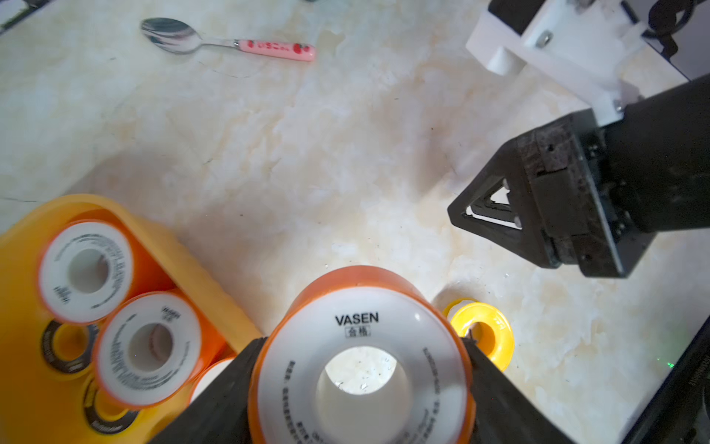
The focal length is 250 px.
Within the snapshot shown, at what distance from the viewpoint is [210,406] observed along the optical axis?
0.210ft

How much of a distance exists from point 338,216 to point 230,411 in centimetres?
18.2

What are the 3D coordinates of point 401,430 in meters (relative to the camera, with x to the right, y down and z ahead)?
(0.014, 0.063, 0.077)

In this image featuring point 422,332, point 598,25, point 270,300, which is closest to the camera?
point 422,332

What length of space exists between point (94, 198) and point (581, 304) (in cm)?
42.3

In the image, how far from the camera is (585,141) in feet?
0.359

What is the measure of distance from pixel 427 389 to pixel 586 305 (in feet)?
0.866

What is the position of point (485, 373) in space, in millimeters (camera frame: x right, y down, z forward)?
(38, 45, 74)

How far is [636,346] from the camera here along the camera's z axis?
23.8cm

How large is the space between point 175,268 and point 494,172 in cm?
21.6

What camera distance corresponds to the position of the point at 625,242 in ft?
0.356

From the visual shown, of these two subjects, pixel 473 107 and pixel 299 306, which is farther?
pixel 473 107

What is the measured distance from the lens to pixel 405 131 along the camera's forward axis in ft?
0.855

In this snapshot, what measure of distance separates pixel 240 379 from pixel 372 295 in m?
0.046

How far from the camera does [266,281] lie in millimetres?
232

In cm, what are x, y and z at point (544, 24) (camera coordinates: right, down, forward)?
(9.0, -8.5, 11.9)

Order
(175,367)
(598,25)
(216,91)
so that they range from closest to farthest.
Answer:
(598,25), (175,367), (216,91)

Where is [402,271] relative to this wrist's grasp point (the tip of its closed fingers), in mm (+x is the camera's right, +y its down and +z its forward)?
(44, 1, 144)

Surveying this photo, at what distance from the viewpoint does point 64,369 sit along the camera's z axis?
19.9cm

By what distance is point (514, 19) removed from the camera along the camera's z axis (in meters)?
0.127

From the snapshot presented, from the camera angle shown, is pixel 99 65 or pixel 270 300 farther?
pixel 99 65

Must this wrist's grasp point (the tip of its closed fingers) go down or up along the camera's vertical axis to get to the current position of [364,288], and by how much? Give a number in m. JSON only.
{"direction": "up", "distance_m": 0.029}

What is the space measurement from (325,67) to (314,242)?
0.177 meters

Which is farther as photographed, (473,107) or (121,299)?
(473,107)

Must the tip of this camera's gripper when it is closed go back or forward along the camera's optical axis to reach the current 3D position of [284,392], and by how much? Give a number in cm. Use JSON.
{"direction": "back", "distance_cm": 2.2}

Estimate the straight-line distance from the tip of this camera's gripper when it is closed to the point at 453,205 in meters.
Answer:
0.136

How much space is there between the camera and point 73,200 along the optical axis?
0.177 meters
